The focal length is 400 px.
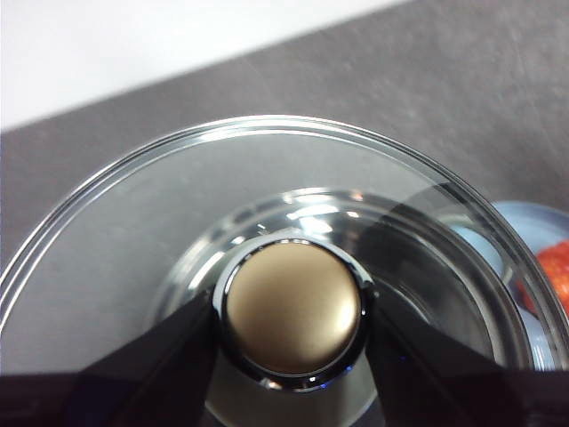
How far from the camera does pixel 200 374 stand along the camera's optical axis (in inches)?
4.09

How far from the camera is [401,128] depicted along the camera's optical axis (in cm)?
57.4

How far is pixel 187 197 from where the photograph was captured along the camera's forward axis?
188 millimetres

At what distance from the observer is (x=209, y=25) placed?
63.6 centimetres

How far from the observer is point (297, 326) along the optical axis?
0.104 metres

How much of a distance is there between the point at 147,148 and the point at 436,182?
0.128 m

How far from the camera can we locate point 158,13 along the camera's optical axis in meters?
0.588

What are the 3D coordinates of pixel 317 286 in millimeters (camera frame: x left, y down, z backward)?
(-7, 19, -108)

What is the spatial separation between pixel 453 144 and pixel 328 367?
51.3cm

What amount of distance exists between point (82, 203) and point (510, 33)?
0.782 m

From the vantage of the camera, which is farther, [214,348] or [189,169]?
[189,169]

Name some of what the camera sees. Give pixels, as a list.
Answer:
- glass lid [116, 258]

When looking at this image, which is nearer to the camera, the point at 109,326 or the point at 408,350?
the point at 408,350

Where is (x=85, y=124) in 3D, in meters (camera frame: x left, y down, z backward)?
(0.311, -0.136, -0.614)

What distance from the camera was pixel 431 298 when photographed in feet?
0.559

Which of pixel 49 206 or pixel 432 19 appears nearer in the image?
pixel 49 206

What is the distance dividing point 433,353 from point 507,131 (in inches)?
22.24

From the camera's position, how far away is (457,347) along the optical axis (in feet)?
0.290
